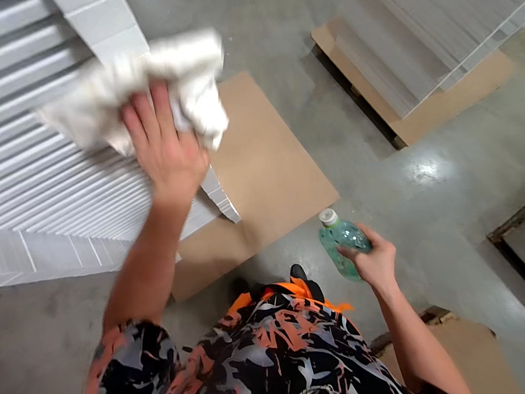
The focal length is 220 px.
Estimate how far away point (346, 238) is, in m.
0.41
